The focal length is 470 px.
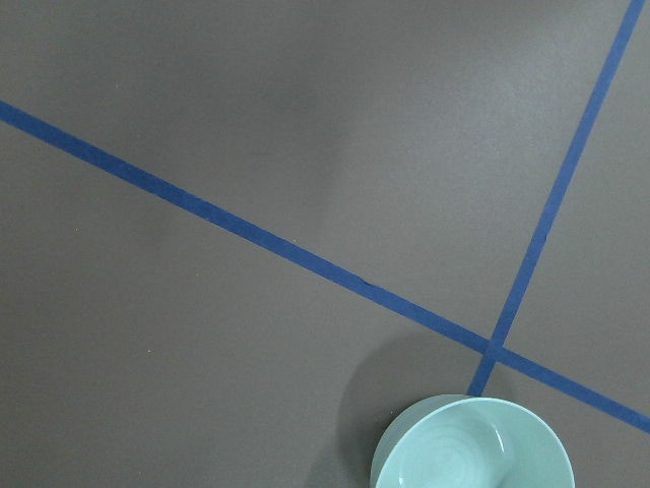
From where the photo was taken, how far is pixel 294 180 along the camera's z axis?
0.949 ft

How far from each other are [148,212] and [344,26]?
0.545ft

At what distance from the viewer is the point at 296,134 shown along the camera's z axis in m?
0.290

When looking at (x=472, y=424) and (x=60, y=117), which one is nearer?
(x=60, y=117)

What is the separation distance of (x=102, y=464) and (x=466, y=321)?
236 millimetres

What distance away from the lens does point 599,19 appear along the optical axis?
322 mm

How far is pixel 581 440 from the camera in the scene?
316 millimetres

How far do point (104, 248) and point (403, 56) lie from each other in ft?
0.714

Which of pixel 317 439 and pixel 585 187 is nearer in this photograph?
pixel 317 439

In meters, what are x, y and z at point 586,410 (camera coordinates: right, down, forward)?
(0.176, 0.111, 0.317)

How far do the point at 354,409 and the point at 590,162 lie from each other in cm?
22.8

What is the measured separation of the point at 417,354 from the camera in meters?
0.299

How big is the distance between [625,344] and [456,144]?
180mm

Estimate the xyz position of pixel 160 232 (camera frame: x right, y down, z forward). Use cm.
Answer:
(-9.7, -0.8, 27.8)

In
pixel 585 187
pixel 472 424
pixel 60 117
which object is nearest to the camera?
pixel 60 117

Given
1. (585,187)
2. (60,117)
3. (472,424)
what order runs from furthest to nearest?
(585,187)
(472,424)
(60,117)

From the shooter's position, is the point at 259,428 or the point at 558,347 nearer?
the point at 259,428

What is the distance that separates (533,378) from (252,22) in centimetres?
28.9

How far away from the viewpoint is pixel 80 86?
272 millimetres

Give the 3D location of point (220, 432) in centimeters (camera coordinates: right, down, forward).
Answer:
(-6.2, 11.1, 28.1)

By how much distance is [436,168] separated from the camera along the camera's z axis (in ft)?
0.993

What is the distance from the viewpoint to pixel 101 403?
0.890 ft

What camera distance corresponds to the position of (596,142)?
12.60 inches
